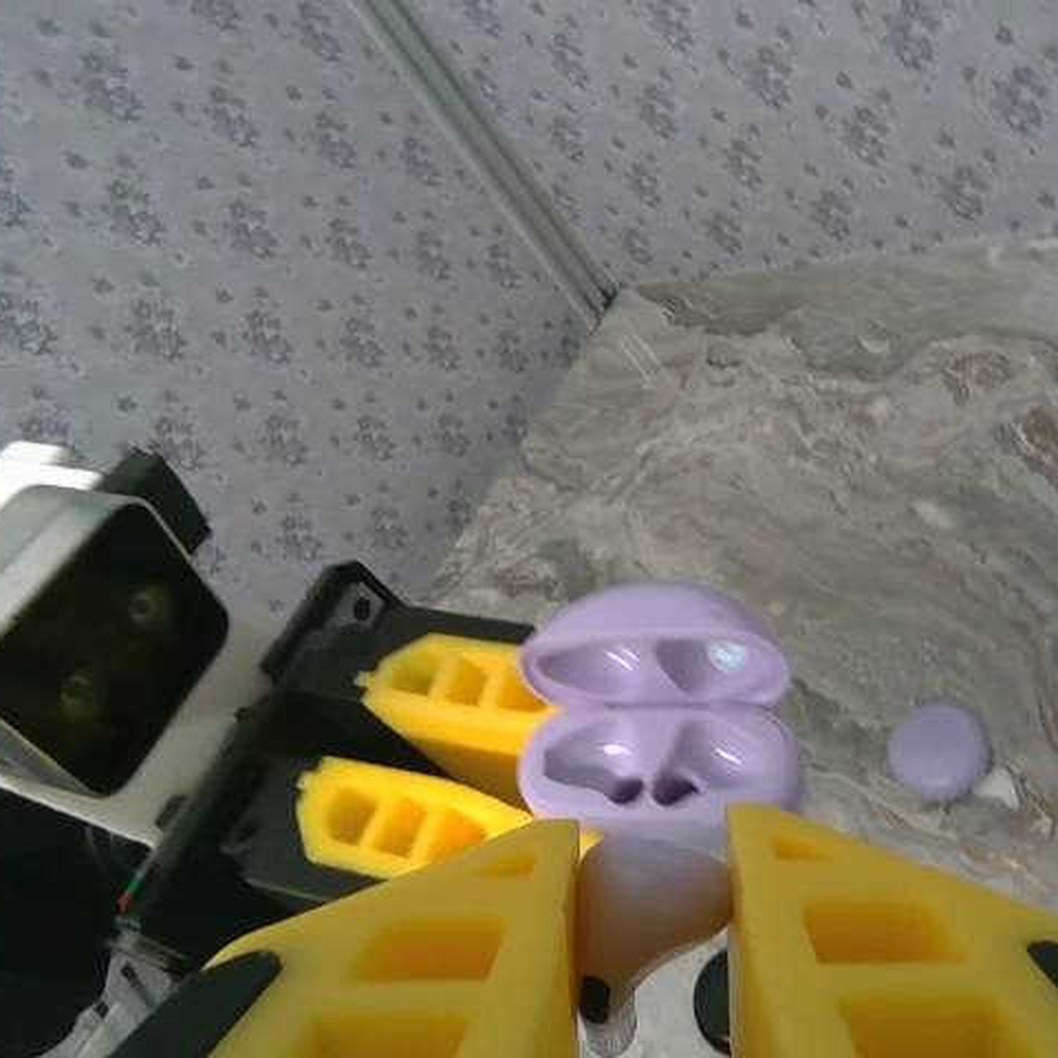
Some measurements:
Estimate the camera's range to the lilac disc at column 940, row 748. 42.5 centimetres
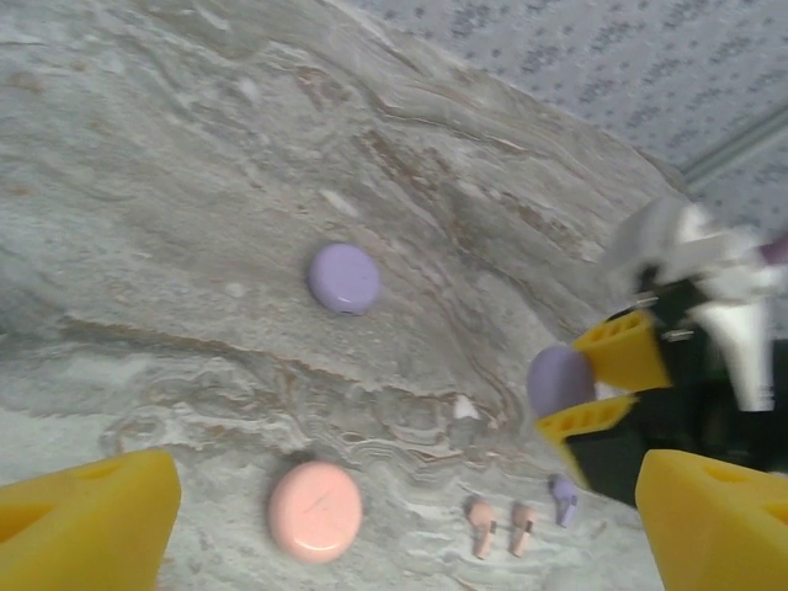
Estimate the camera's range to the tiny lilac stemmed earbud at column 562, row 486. 36.6 centimetres
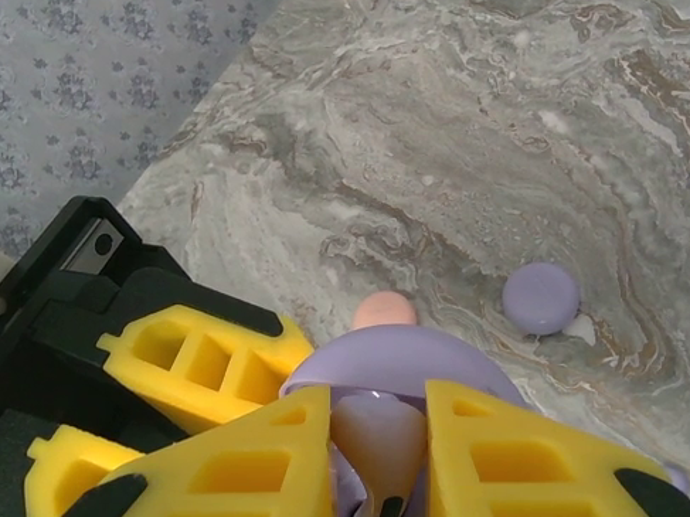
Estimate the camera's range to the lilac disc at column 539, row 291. 36.6 centimetres
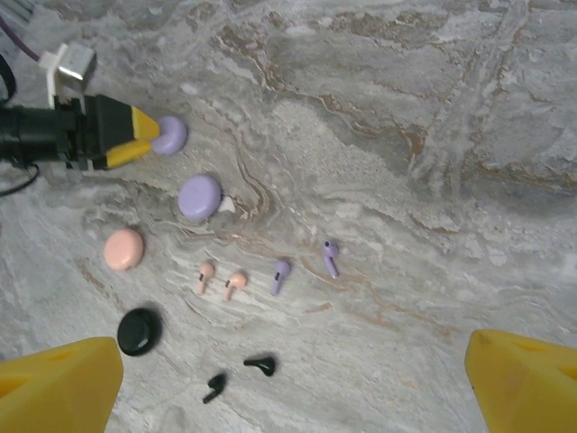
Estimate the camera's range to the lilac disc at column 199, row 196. 37.2 centimetres
